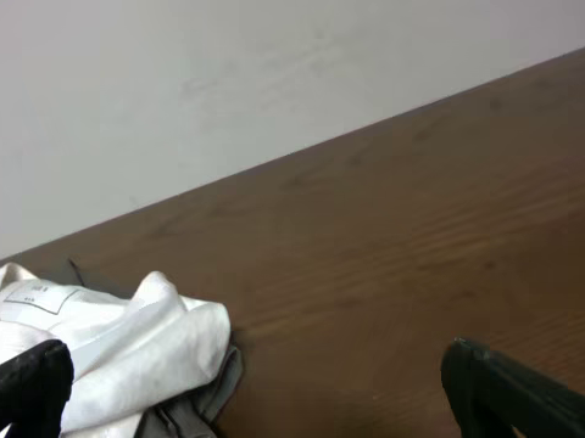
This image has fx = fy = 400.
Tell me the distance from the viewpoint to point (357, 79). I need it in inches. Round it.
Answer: 25 inches
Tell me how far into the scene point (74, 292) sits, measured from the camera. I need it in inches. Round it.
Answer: 11 inches
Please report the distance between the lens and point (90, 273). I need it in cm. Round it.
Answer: 47 centimetres
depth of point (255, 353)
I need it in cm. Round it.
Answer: 31 centimetres
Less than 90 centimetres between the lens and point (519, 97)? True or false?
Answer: true
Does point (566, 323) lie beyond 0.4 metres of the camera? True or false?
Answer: false
